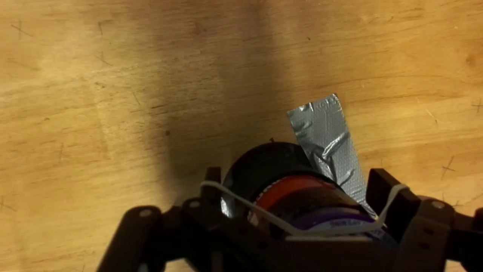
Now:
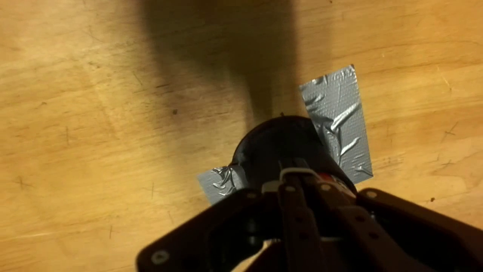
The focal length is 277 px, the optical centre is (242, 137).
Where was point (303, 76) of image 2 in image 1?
[290, 102]
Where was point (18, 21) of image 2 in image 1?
[44, 45]
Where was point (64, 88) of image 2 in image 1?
[68, 105]
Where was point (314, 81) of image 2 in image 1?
[300, 107]
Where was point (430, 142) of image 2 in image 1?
[430, 179]
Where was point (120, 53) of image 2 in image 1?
[125, 75]
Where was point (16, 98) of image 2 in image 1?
[23, 112]
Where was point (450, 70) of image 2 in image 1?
[431, 102]
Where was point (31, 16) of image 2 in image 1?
[55, 42]
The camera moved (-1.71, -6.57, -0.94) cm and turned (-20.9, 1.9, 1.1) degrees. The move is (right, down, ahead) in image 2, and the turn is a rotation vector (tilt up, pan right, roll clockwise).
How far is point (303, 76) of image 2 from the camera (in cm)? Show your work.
Match in image 1: (290, 102)
Lens distortion: small
Corrected for the turn = (290, 102) rotated by (20.9, -1.9, -1.1) degrees = (284, -11)
Shift in y = -11 - 76 = -87 px
Pixels from centre = -11 - 137 = -148 px
Depth = (focal length * move down - pixels from centre * move ahead) / shift = (277 * (-6.57) - (-148) * (-0.94)) / (-87) = (-1819.89 - 139.12) / (-87) = -1959.01 / (-87) = 22.5 cm
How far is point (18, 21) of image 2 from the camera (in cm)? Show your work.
Match in image 1: (44, 45)
Lens distortion: small
Corrected for the turn = (44, 45) rotated by (20.9, -1.9, -1.1) degrees = (-21, -89)
Shift in y = -89 - 21 = -110 px
Pixels from centre = -89 - 137 = -226 px
Depth = (focal length * move down - pixels from centre * move ahead) / shift = (277 * (-6.57) - (-226) * (-0.94)) / (-110) = (-1819.89 - 212.44) / (-110) = -2032.33 / (-110) = 18.5 cm
